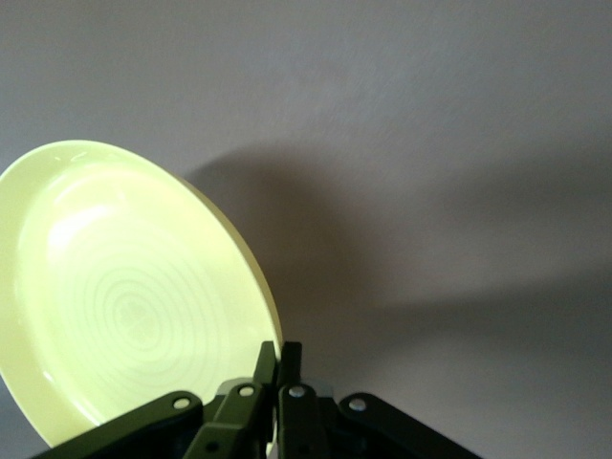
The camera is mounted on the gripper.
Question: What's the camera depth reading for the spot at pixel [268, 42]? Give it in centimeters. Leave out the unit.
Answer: 21.0

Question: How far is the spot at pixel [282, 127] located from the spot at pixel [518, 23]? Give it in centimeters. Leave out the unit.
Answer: 12.6

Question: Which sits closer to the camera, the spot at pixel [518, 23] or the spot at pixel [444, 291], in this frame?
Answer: spot at pixel [518, 23]

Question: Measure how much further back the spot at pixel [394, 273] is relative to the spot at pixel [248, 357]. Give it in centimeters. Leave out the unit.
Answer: 4.5

